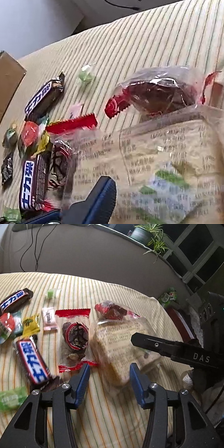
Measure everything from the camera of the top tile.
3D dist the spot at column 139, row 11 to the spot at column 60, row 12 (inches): 10.5
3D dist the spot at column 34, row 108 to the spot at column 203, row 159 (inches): 9.2
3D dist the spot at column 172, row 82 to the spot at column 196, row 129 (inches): 1.6
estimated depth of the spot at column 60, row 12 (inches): 28.3
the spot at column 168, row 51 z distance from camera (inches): 8.2
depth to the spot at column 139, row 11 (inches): 25.7
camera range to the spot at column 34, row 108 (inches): 11.2
